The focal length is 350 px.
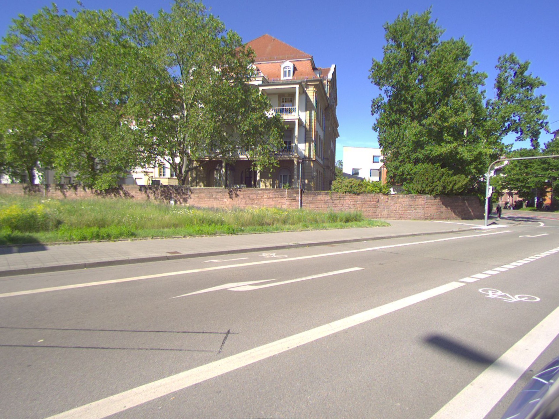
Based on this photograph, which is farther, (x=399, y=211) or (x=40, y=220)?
(x=399, y=211)

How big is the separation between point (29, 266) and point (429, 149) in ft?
108

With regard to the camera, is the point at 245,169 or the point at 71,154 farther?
the point at 245,169

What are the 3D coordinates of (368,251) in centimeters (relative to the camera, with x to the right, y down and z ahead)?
(291, 133, 1152)

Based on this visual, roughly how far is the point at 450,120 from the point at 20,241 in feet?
109

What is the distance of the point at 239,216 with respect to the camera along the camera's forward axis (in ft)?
56.3

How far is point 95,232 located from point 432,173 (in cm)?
2936

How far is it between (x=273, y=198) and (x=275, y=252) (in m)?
19.6

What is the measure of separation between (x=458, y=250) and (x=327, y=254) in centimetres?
505

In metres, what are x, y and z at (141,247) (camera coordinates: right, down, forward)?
(-4.07, 1.07, 10.06)

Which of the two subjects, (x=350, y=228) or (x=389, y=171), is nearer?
(x=350, y=228)

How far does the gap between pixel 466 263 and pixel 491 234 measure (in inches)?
461

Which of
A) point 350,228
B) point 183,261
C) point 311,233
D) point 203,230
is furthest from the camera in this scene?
point 350,228

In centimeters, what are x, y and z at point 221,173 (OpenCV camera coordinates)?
(-711, -423, 4229)

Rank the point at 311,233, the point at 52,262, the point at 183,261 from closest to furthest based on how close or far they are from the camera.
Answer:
the point at 52,262 < the point at 183,261 < the point at 311,233

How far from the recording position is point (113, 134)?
1205 inches

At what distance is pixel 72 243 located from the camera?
1003cm

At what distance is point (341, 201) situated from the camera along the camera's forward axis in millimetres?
30264

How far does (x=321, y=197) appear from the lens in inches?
1187

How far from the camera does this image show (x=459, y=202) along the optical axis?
113 ft

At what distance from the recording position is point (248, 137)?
30.0 m

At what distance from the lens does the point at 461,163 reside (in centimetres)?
3408

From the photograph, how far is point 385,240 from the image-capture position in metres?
15.1
